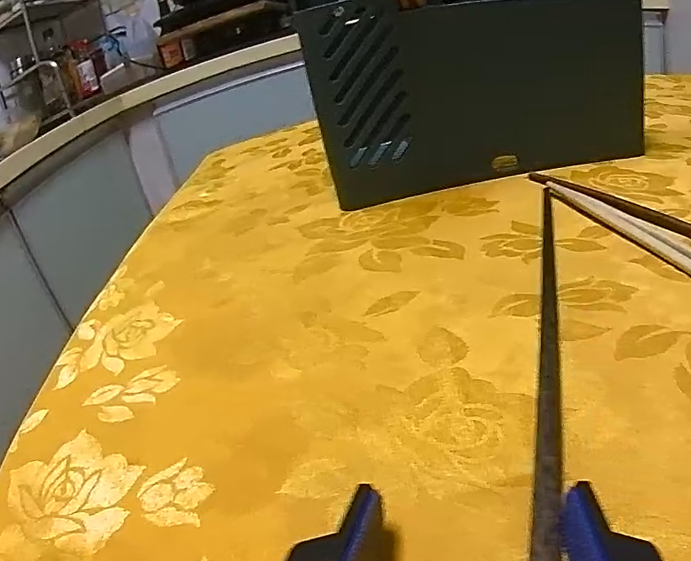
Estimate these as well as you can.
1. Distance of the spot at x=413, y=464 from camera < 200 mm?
Yep.
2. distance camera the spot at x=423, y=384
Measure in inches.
6.7 in.
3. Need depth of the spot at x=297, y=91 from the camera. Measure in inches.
40.7 in or so.
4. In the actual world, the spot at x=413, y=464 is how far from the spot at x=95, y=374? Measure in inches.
I'd say 7.1 in.
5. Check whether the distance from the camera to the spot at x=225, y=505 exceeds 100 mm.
Yep.
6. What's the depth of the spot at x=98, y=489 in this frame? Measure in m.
0.170 m.
